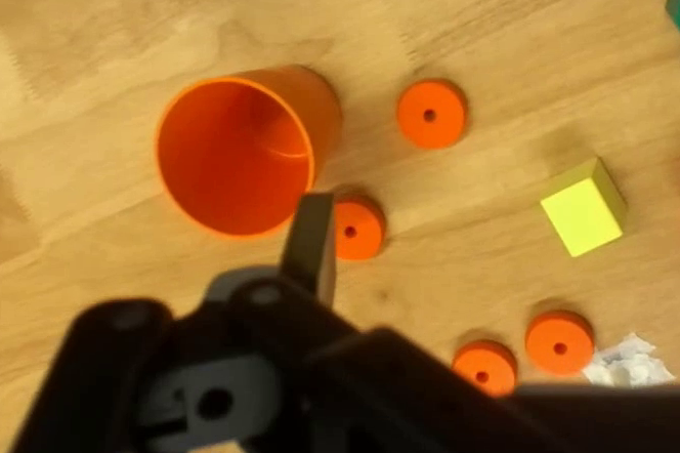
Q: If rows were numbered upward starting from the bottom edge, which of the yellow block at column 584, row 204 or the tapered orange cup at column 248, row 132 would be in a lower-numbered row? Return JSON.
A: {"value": "the yellow block"}
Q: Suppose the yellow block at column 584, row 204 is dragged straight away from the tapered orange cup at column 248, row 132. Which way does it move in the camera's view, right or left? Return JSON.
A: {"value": "right"}
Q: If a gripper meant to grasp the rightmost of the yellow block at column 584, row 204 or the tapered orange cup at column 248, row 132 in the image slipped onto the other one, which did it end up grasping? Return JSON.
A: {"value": "the tapered orange cup"}
